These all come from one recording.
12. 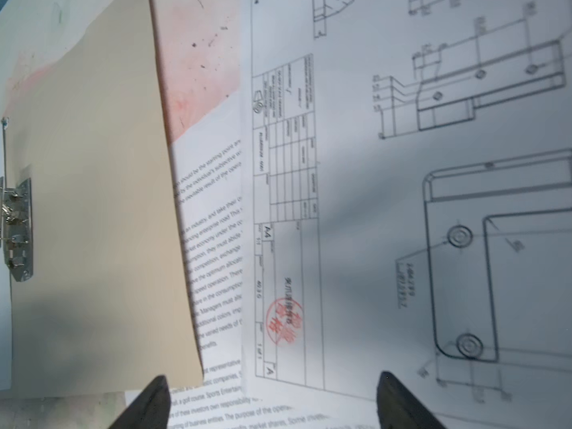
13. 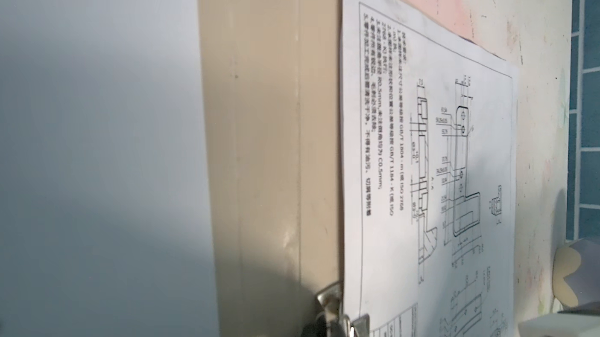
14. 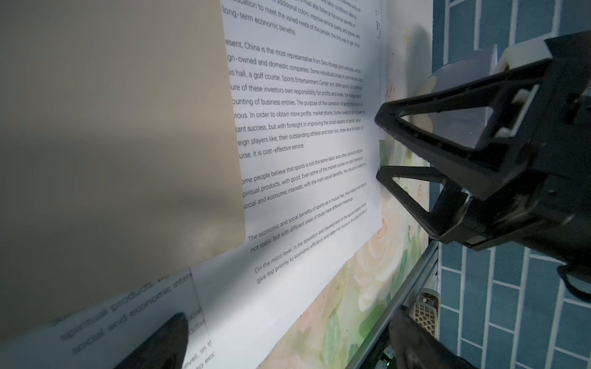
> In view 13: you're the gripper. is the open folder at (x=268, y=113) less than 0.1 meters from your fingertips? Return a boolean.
true
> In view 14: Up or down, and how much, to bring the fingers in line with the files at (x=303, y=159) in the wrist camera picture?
0.047 meters up
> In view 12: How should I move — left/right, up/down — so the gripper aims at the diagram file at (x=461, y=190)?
0.082 meters right; 0.051 meters up
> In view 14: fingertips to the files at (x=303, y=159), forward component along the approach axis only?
0.077 meters
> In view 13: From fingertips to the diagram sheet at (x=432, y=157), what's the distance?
0.100 meters
